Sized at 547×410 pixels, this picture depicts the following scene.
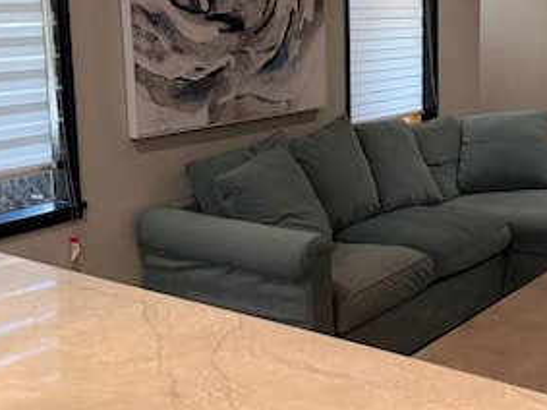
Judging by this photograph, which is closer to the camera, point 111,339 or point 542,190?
point 111,339

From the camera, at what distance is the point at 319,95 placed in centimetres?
418

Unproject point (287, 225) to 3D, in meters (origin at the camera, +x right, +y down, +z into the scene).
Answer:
(0.06, 0.08, 3.38)

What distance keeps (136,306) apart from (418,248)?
6.93 feet

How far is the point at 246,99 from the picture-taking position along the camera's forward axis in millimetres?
3812

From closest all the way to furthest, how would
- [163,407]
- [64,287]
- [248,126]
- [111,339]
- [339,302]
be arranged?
1. [163,407]
2. [111,339]
3. [64,287]
4. [339,302]
5. [248,126]

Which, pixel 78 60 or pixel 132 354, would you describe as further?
pixel 78 60

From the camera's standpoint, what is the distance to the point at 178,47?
3.47m

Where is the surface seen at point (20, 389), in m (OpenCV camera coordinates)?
(-0.35, 0.26, 1.28)

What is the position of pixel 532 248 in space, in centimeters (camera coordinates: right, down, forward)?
(121, 21, 391)

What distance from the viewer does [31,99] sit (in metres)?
3.12

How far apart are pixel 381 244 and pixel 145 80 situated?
3.85 ft

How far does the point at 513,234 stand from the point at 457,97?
63.4 inches

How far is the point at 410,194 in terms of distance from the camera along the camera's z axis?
4.19 m

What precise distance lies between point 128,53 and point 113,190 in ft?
1.75

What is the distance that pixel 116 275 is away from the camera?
3.46 m

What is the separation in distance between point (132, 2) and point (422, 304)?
5.36ft

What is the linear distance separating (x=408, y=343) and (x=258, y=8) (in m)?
1.59

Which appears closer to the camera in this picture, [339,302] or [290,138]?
[339,302]

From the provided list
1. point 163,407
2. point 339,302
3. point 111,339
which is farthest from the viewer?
point 339,302

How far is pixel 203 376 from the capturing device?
1278 mm

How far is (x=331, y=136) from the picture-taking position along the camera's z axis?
396 centimetres

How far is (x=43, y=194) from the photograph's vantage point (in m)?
3.27
